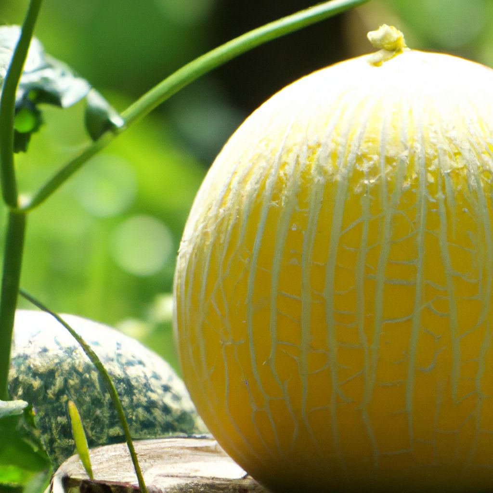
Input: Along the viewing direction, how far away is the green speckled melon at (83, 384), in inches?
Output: 21.7 inches
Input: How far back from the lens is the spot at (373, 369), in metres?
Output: 0.454 metres
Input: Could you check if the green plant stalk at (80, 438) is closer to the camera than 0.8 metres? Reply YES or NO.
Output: YES
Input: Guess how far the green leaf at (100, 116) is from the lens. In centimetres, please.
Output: 48.5 centimetres
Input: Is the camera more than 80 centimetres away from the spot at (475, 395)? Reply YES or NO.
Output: NO
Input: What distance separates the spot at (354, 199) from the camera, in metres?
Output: 0.459 metres
